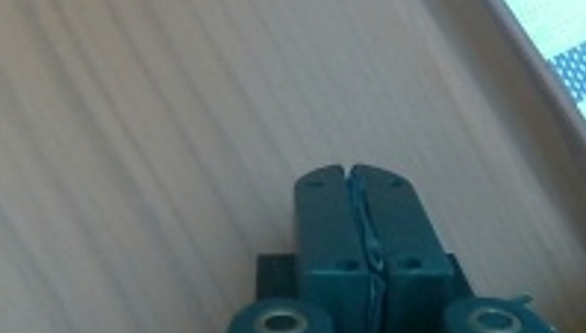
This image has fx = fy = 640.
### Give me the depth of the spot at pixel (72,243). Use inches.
4.4 in

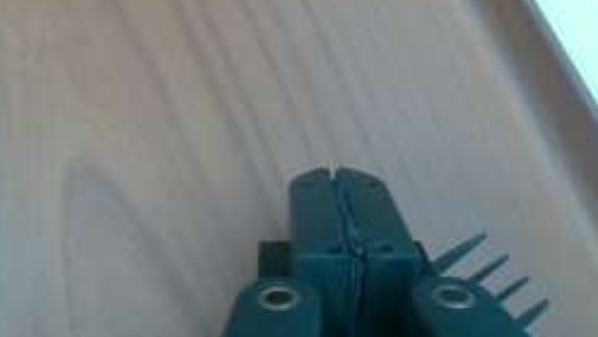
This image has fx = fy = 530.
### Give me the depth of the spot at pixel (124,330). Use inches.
4.2 in

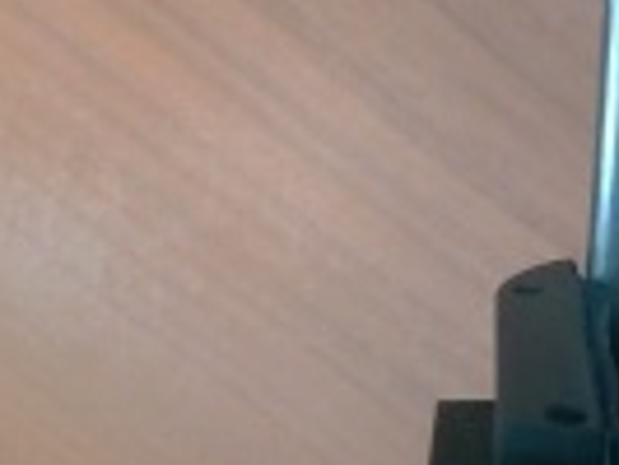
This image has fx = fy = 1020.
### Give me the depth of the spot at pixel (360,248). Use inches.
6.7 in

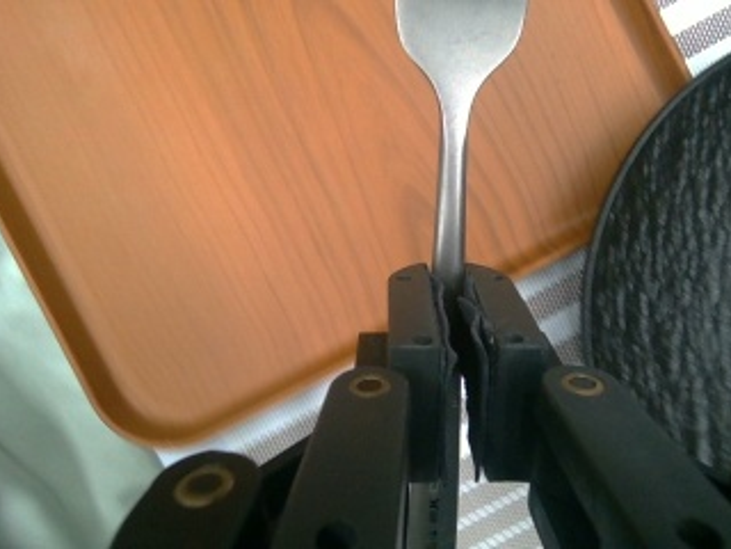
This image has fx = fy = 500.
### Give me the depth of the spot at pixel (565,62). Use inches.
7.8 in

